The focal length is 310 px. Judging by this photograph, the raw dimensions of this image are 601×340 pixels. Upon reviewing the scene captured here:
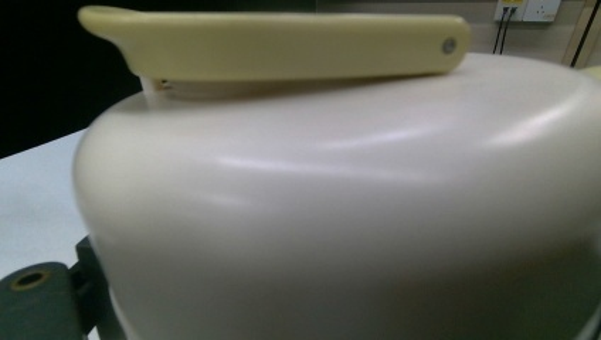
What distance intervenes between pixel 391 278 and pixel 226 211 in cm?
2.3

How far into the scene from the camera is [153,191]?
0.147 feet

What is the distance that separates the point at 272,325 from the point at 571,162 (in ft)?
0.162

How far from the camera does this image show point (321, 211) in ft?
0.134

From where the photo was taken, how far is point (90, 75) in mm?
780

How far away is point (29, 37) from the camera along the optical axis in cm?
67.7

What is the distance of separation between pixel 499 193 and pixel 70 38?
3.112 ft

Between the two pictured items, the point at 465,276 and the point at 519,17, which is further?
the point at 519,17

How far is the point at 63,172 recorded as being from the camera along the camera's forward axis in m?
0.303

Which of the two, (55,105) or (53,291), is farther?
(55,105)

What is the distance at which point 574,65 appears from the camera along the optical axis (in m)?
1.052

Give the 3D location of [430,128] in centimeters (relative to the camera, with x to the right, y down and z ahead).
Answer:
(2.1, -0.7, 4.8)

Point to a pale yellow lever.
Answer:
(284,43)

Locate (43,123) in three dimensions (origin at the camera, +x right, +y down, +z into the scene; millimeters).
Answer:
(-616, -110, 733)

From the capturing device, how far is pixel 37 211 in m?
0.252

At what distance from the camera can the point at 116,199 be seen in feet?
0.152

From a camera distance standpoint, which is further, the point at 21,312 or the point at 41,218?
the point at 41,218

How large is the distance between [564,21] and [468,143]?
53.94 inches
